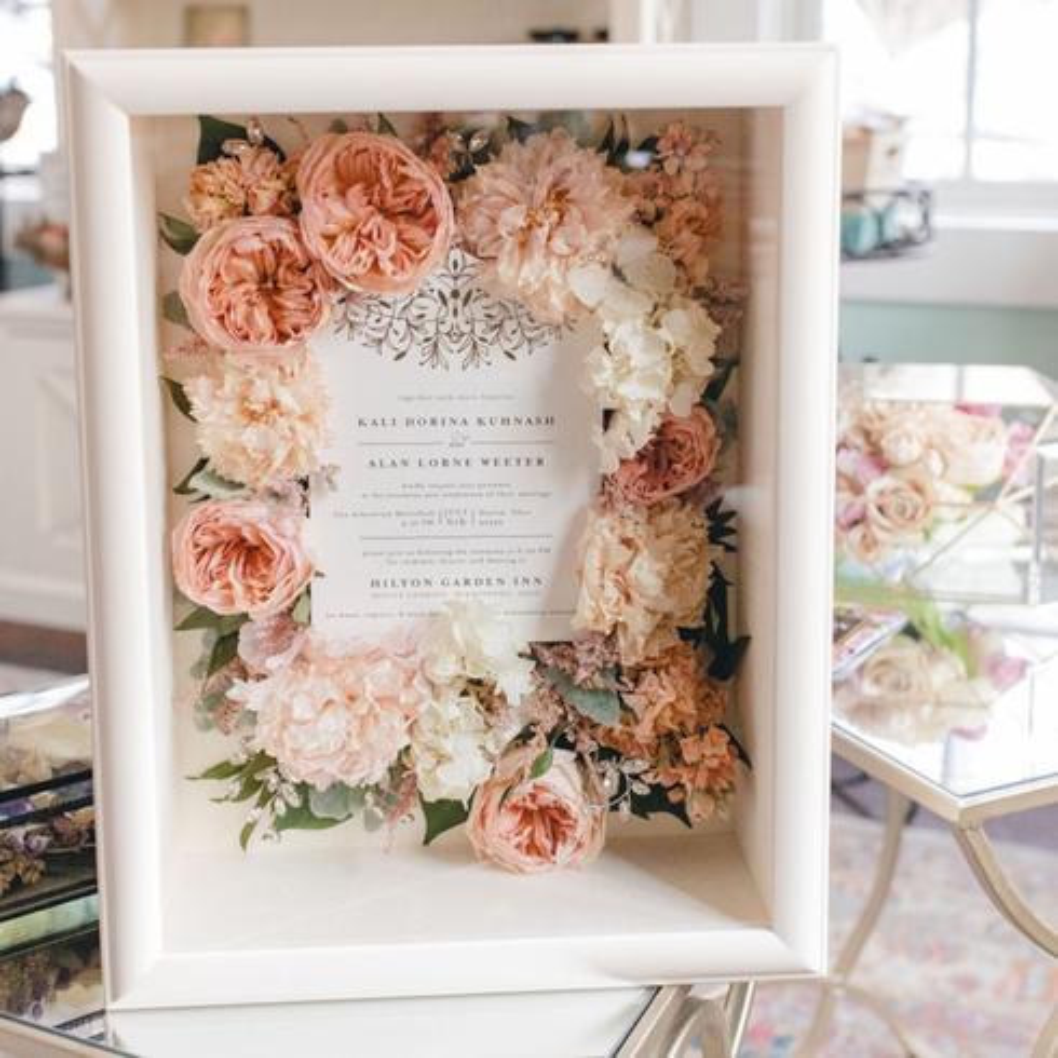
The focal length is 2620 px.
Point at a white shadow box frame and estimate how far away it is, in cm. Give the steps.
Location: (780, 577)
Edge pixels: (450, 992), (476, 52)
Apparent size = sqrt((476 - 450)^2 + (992 - 52)^2) = 940 px
Real size ≈ 38.6 cm
Distance from the camera = focal length * real size / apparent size = 2620 * 38.6 / 940 = 107.6 cm
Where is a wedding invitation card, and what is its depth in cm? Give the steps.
Location: (450, 458)
Edge pixels: (437, 609), (458, 251)
Apparent size = sqrt((458 - 437)^2 + (609 - 251)^2) = 359 px
Real size ≈ 15.3 cm
Distance from the camera = focal length * real size / apparent size = 2620 * 15.3 / 359 = 111.7 cm
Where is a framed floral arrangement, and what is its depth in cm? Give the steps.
Location: (458, 514)
Edge pixels: (458, 55), (458, 987)
Apparent size = 987 - 55 = 932 px
Real size ≈ 39.3 cm
Distance from the camera = focal length * real size / apparent size = 2620 * 39.3 / 932 = 110.5 cm
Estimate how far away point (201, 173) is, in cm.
108.5
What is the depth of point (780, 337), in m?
1.052
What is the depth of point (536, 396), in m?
1.114
